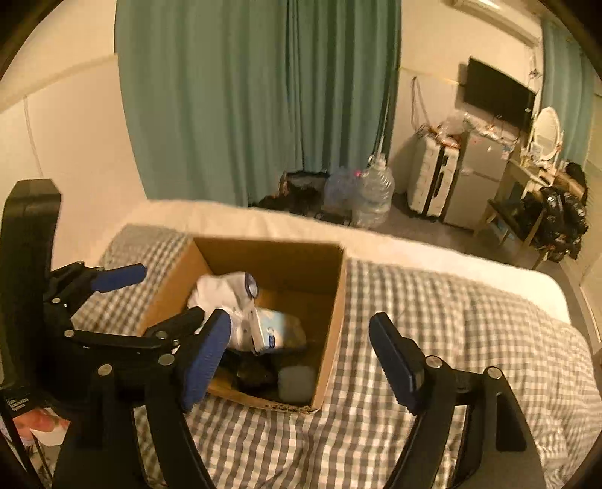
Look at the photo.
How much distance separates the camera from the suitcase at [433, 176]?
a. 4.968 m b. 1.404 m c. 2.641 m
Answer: b
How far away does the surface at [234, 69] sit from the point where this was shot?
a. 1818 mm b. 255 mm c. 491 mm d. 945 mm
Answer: d
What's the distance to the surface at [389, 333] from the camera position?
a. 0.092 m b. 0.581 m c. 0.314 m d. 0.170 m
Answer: a
